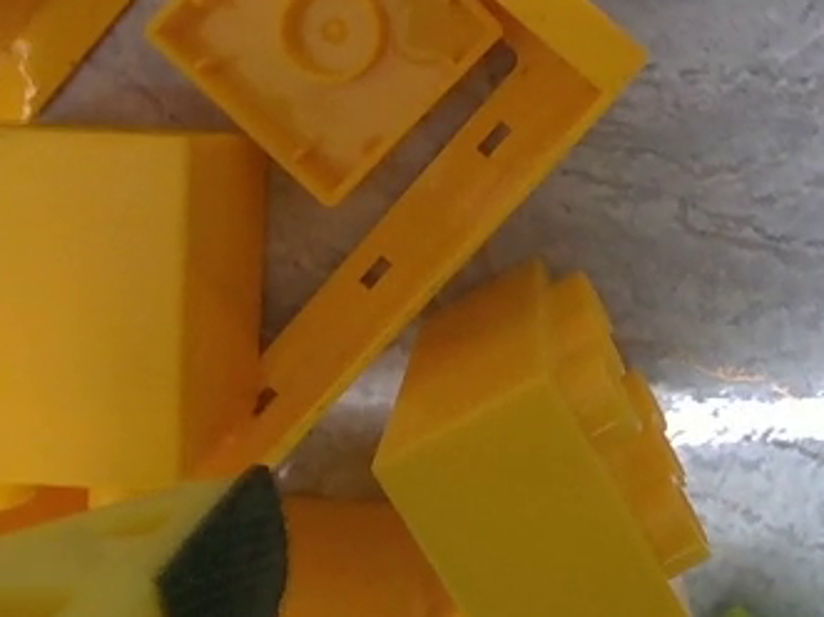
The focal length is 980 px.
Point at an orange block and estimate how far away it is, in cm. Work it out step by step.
Location: (63, 299)
Edges: (70, 489), (78, 130)
Span in the image = √((78 − 70)² + (489 − 130)²) = 359 px
True span ≈ 3.9 cm
Depth = focal length × true span / span in the image = 980 × 3.9 / 359 = 10.6 cm
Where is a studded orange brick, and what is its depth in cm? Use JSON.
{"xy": [536, 523], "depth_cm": 9.4}
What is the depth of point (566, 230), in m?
0.138
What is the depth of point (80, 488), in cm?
11.6
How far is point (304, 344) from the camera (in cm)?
13.4
